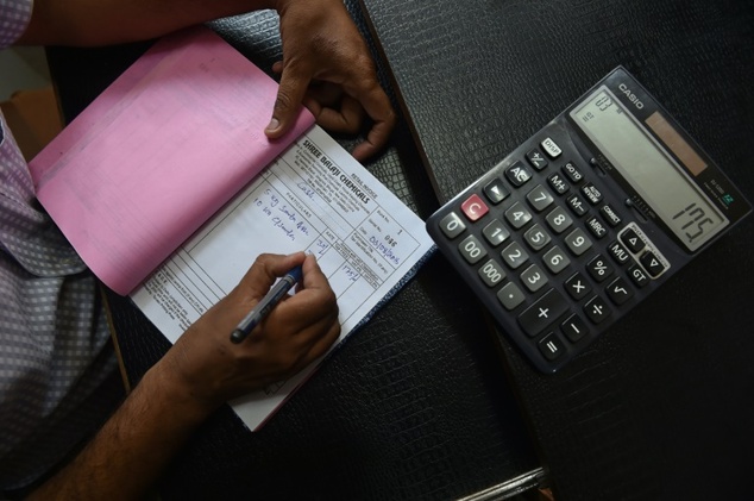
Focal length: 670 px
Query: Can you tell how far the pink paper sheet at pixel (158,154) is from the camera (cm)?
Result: The distance between the lens and the pink paper sheet at pixel (158,154) is 52.7 centimeters.
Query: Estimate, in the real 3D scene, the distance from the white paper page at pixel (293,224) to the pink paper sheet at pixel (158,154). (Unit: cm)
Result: The distance separating the white paper page at pixel (293,224) and the pink paper sheet at pixel (158,154) is roughly 12.1 centimeters.
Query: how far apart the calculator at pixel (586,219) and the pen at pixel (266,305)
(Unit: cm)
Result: The calculator at pixel (586,219) and the pen at pixel (266,305) are 22.8 centimeters apart.
